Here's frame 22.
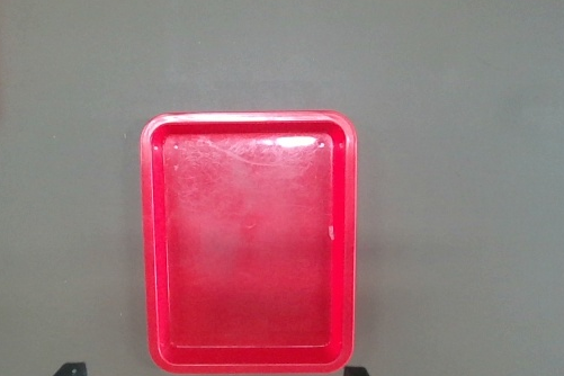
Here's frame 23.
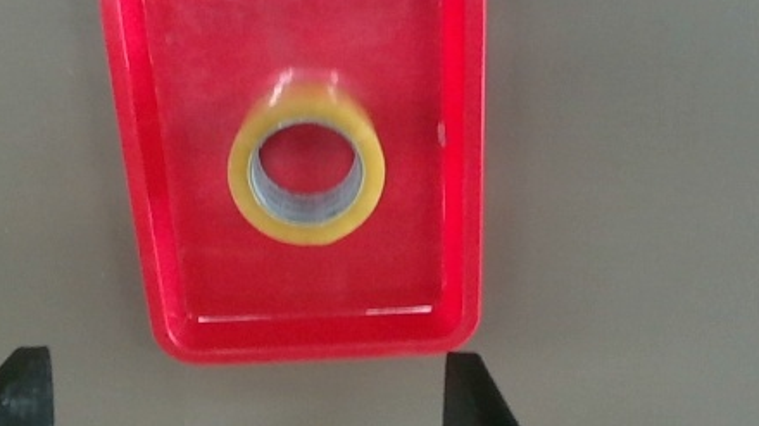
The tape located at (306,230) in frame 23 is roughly 11.5 cm across.
